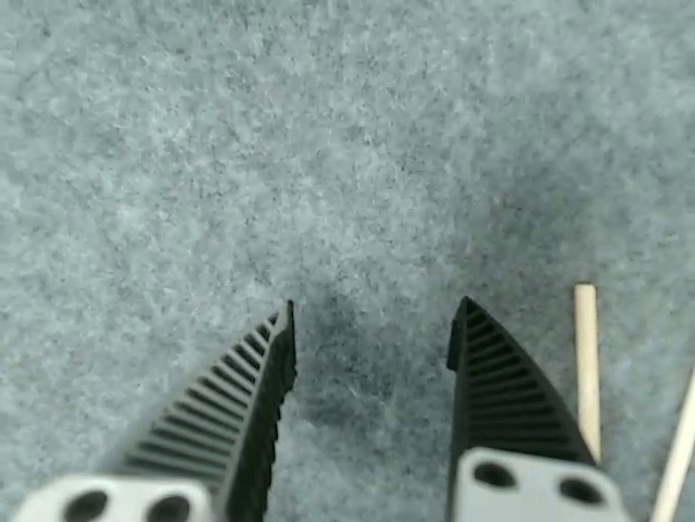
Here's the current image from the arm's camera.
**Question:** How much distance separates the camera from pixel (425,295) in centimeters? Round it. Return JSON.
**Answer:** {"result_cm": 15}

**Question:** Depth reading at pixel (174,253) in centimeters? Round it. Return JSON.
**Answer:** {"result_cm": 14}

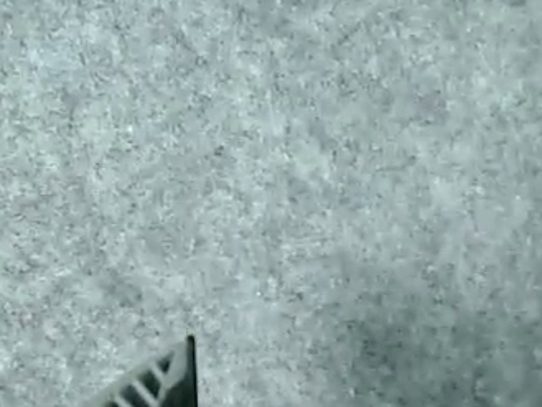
**Question:** How much distance separates the camera from pixel (257,310) in centimeters? Round it. Return JSON.
**Answer:** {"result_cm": 18}

**Question:** Depth reading at pixel (491,94) in centimeters? Round it. Return JSON.
**Answer:** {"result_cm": 18}

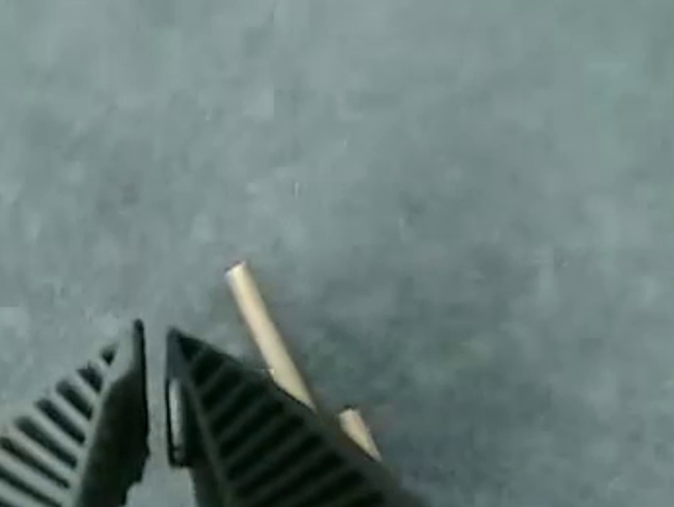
**Question:** How much distance separates the camera from pixel (325,292) in centimeters? Round it. Return JSON.
**Answer:** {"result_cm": 24}

**Question:** Depth reading at pixel (158,255) in centimeters? Round it. Return JSON.
**Answer:** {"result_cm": 23}

